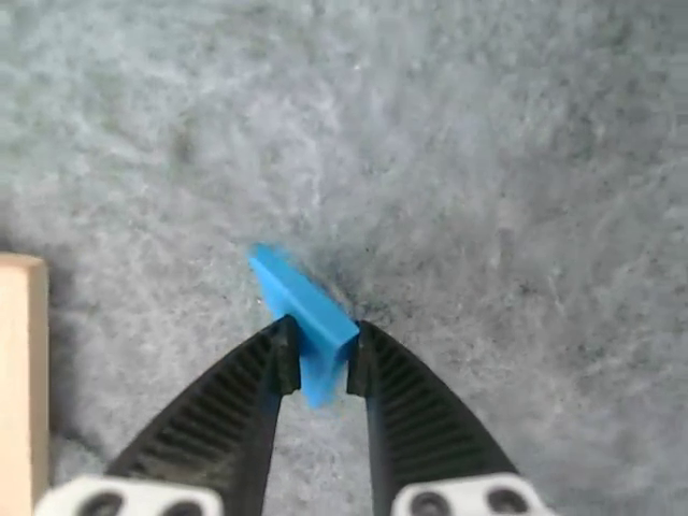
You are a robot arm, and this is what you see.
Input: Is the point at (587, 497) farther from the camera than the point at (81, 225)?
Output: yes
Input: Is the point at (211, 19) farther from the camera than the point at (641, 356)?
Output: no
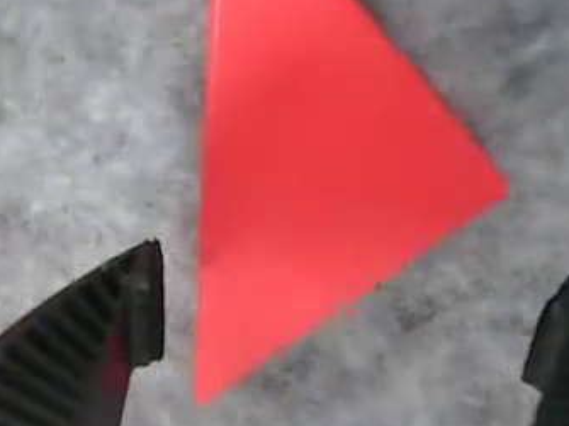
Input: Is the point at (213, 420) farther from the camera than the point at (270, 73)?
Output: yes
